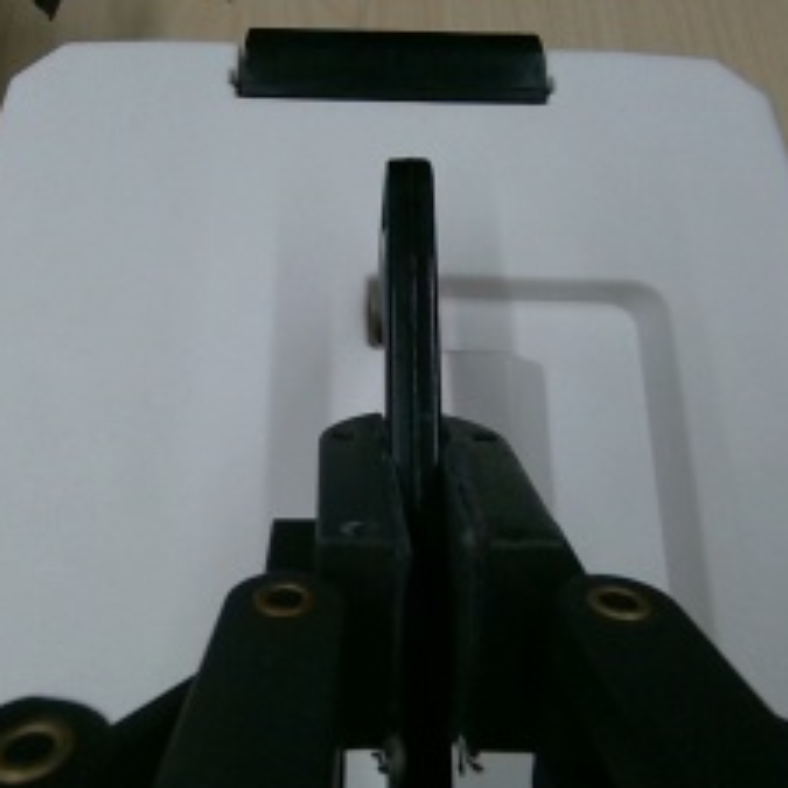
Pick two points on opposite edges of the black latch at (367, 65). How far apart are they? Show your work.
True span ≈ 6.8 cm
Endpoints: (240, 63), (544, 69)
Span in the image = √((544 - 240)² + (69 - 63)²) = 304 px
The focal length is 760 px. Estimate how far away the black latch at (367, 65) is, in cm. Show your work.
Distance from the camera = focal length · true span / span in the image = 760 · 6.8 / 304 = 17.0 cm
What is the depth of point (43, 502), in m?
0.14
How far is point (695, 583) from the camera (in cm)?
13.7
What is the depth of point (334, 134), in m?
0.17
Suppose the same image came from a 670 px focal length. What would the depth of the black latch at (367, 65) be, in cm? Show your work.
Distance from the camera = focal length · true span / span in the image = 670 · 6.8 / 304 = 15.0 cm
